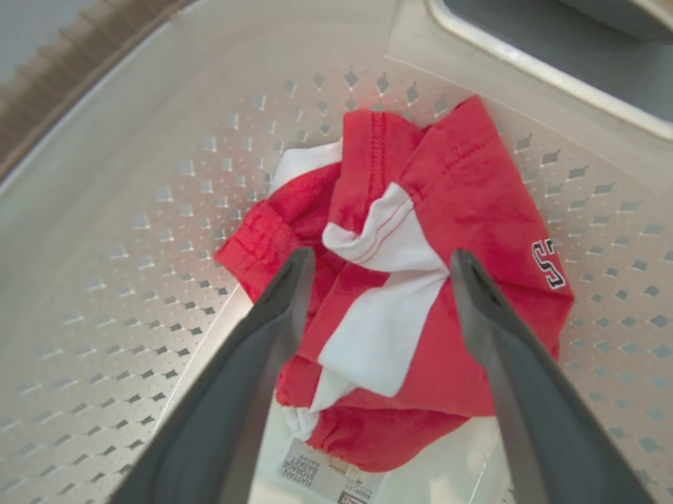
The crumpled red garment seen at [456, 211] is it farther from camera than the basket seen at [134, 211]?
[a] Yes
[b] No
a
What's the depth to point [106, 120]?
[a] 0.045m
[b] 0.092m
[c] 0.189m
b
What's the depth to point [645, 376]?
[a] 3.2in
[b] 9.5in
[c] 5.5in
c
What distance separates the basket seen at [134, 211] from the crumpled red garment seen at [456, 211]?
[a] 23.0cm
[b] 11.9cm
b
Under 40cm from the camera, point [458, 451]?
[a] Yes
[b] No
a
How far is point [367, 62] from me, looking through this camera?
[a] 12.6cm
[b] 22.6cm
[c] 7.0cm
a
